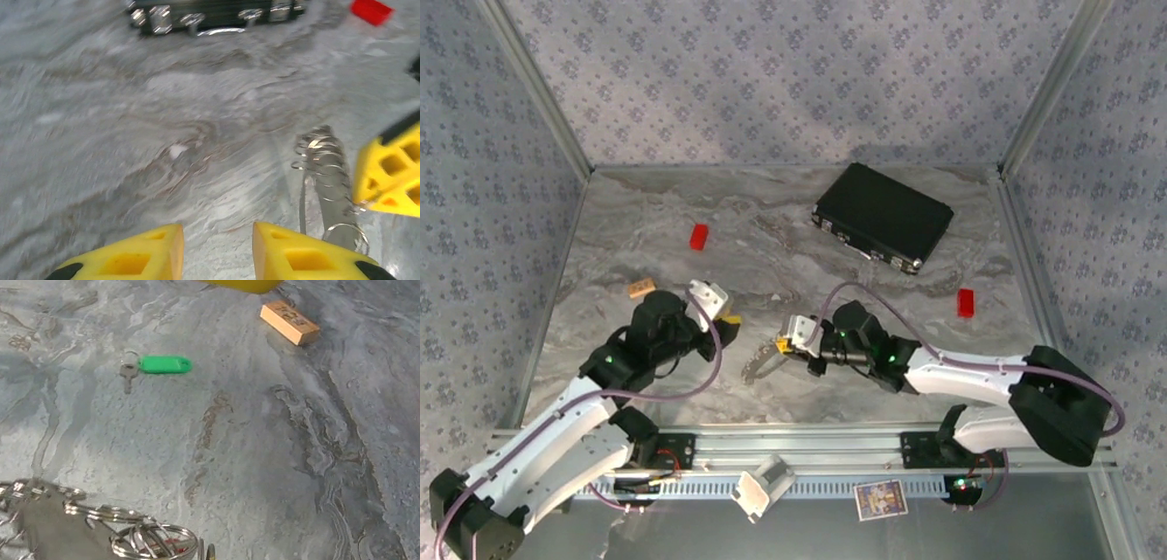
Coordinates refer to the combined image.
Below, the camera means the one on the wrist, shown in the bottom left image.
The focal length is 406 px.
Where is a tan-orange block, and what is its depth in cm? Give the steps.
Location: (290, 322)
Endpoints: (266, 304), (312, 340)
Apparent size = √((312 − 266)² + (340 − 304)²) = 58 px
Physical size ≈ 6.3 cm
Distance = focal length × physical size ÷ apparent size = 406 × 6.3 ÷ 58 = 44.1 cm
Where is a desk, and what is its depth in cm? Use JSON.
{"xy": [298, 474], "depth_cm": 30.0}
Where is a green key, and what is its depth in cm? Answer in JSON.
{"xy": [158, 364], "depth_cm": 35.2}
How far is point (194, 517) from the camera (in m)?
0.26
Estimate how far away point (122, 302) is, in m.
0.41
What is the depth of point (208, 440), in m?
0.31
